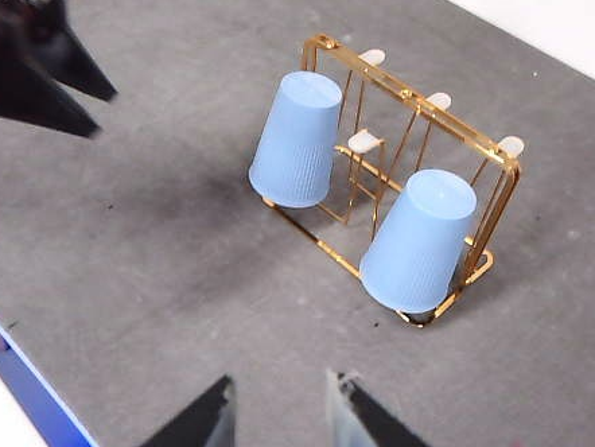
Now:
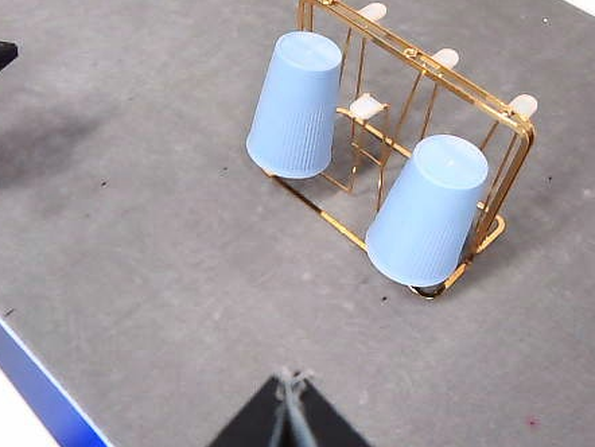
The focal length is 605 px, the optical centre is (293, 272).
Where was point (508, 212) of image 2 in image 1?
[496, 248]
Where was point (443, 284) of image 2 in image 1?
[433, 313]
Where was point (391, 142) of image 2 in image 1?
[386, 178]
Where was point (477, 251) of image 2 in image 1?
[466, 283]
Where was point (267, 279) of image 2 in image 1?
[263, 302]
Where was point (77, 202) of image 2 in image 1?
[84, 223]
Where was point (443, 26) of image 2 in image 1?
[439, 75]
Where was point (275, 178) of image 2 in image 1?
[274, 208]
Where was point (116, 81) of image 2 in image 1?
[127, 113]
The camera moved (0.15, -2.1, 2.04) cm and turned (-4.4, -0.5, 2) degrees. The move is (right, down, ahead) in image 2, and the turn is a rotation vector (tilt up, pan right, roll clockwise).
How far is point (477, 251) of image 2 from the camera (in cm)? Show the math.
In image 1: (466, 283)
Lens distortion: small
Without the rotation = (466, 283) rotated by (4.4, 0.5, -2) degrees = (472, 230)
Disparity in y = 230 - 251 = -21 px
Pixels from centre = 230 - 272 = -42 px
Depth = (focal length * move down - pixels from centre * move ahead) / disparity = (605 * (-2.1) - (-42) * 2.04) / (-21) = (-1270.5 - (-85.68)) / (-21) = -1184.82 / (-21) = 56.4 cm
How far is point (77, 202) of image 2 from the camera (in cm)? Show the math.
In image 1: (84, 223)
Lens distortion: small
Without the rotation = (84, 223) rotated by (4.4, 0.5, -2) degrees = (86, 183)
Disparity in y = 183 - 202 = -19 px
Pixels from centre = 183 - 272 = -89 px
Depth = (focal length * move down - pixels from centre * move ahead) / disparity = (605 * (-2.1) - (-89) * 2.04) / (-19) = (-1270.5 - (-181.56)) / (-19) = -1088.94 / (-19) = 57.3 cm
